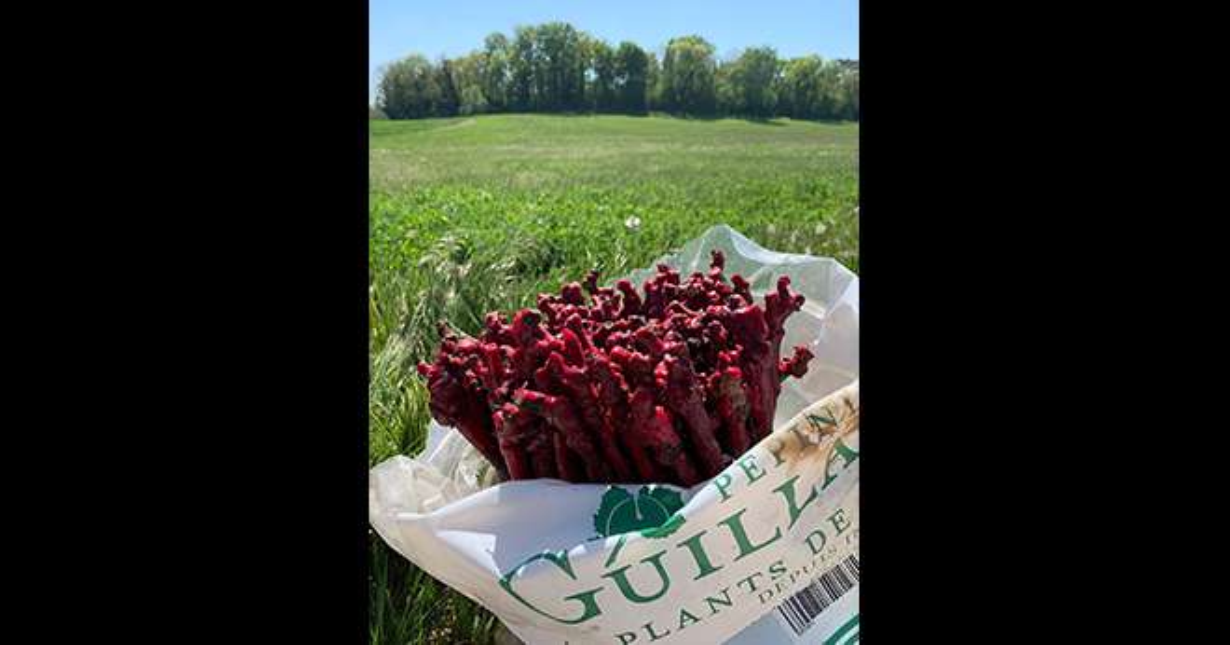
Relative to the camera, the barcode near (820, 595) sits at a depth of 83.5 centimeters.
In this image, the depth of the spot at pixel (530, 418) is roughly 81.9 centimeters.
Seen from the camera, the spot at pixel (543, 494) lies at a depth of 80.9 centimeters.
